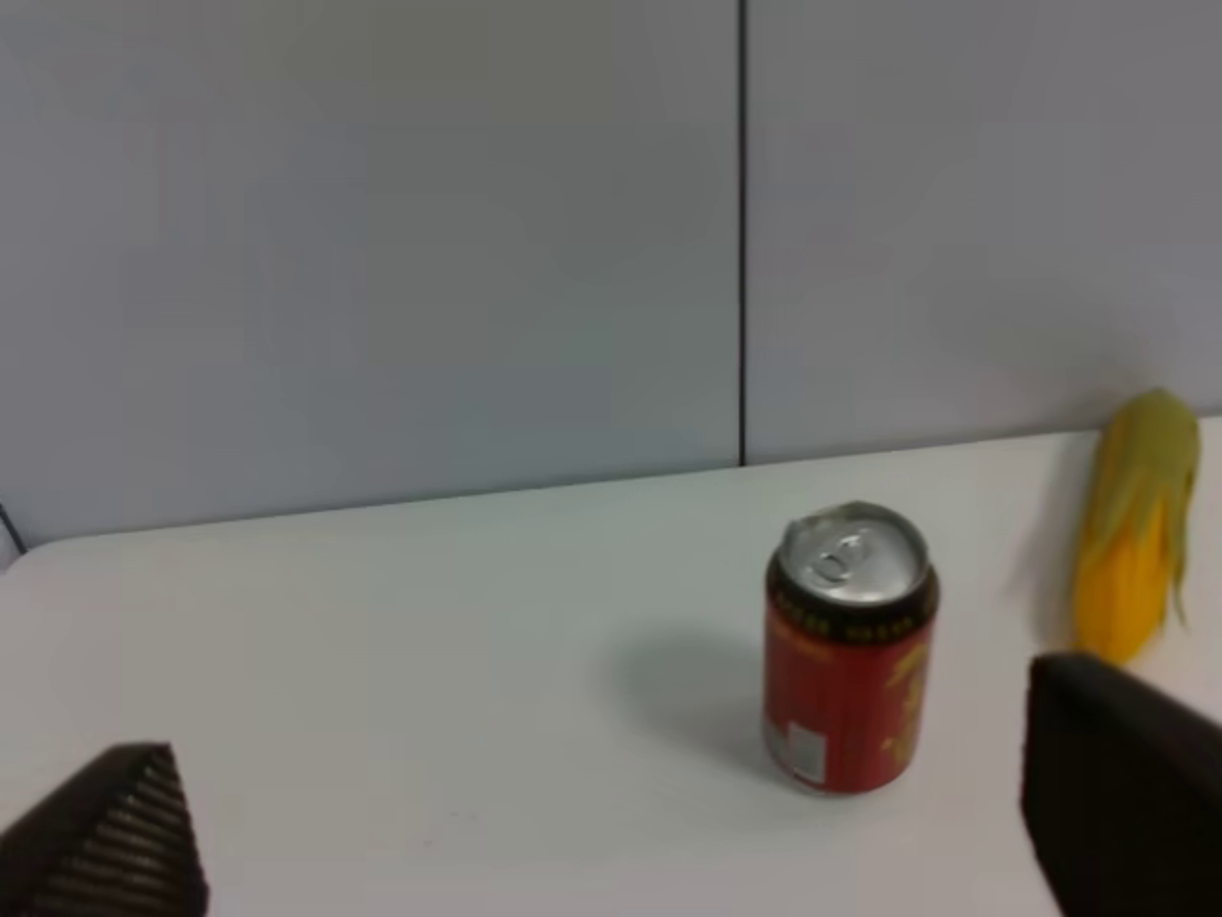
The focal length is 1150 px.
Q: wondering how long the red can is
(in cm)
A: roughly 11.8cm
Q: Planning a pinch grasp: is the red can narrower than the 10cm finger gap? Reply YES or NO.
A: YES
